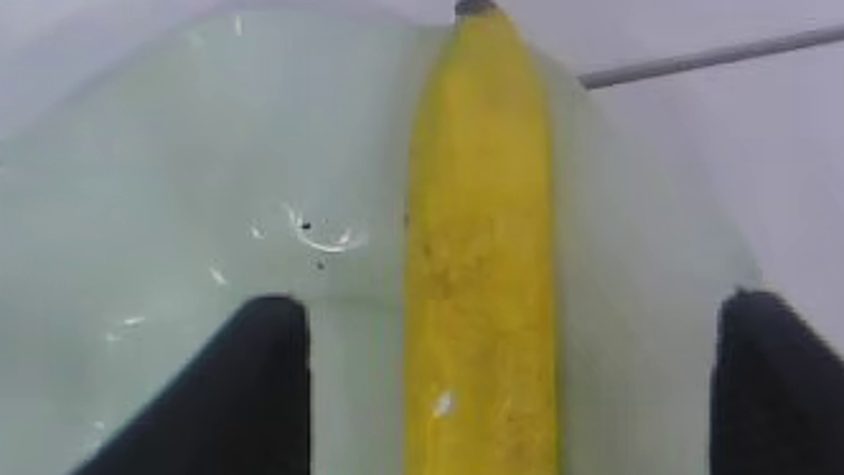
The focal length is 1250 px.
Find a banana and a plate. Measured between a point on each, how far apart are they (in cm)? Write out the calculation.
Banana: at (494, 349), depth ~ 29.8 cm
Plate: at (87, 349), depth ~ 31.7 cm
Gap across the image ~ 10.3 cm
Depth gap = 31.7 - 29.8 = 1.9 cm
Straight-line distance = sqrt(gap across the image**2 + depth gap**2) = sqrt(10.3**2 + 1.9**2) = 10.5 cm
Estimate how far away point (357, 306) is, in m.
0.339
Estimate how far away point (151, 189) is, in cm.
31.8
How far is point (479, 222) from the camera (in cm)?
30.0
